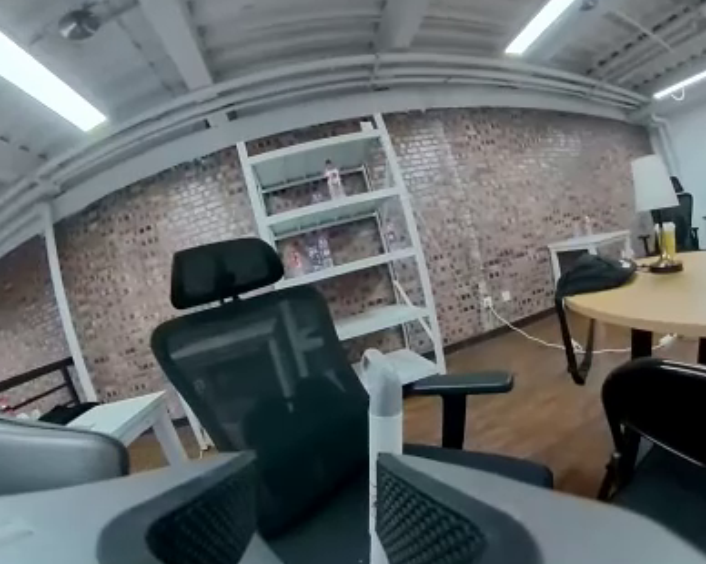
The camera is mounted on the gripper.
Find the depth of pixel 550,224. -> ~2795 millimetres
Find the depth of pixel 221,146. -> ~2171 millimetres
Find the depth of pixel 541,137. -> ~2856 millimetres
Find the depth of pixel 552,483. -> ~400 millimetres
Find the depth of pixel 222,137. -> ~2175 millimetres
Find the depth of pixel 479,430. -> ~1286 millimetres
